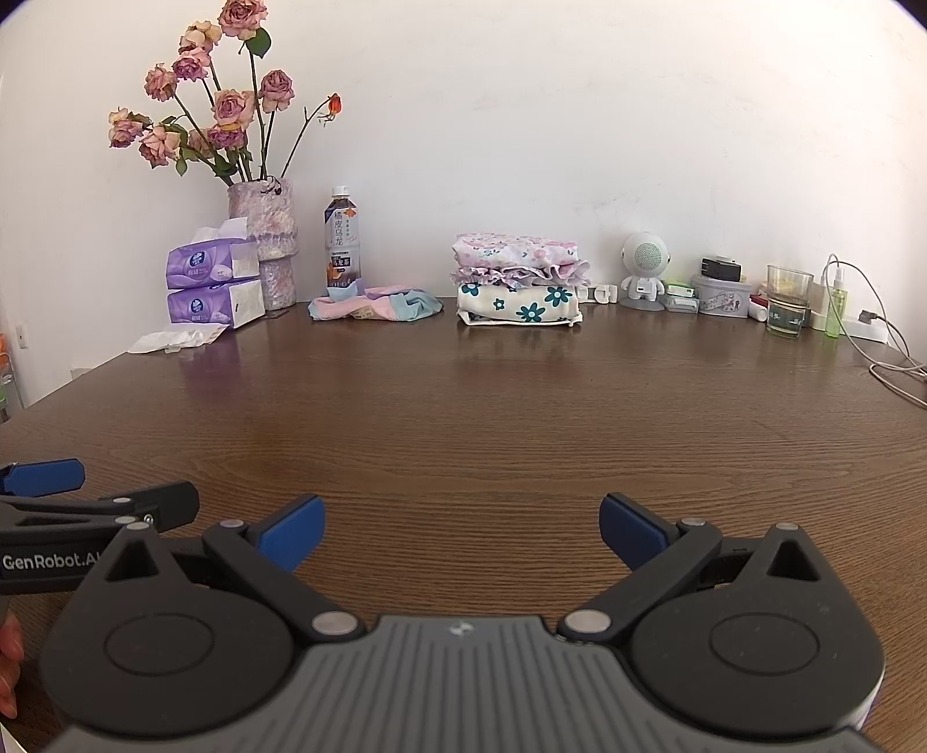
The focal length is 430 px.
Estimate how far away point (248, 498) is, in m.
0.22
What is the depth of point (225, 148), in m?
0.57
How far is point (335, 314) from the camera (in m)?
0.62
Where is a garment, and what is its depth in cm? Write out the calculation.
Location: (481, 304)
Endpoints: (457, 303), (578, 305)
Apparent size = √((578 − 457)² + (305 − 303)²) = 121 px
True size ≈ 15.8 cm
Distance = focal length × true size / apparent size = 430 × 15.8 / 121 = 56.1 cm
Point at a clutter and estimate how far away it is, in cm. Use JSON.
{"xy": [236, 304], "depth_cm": 59.1}
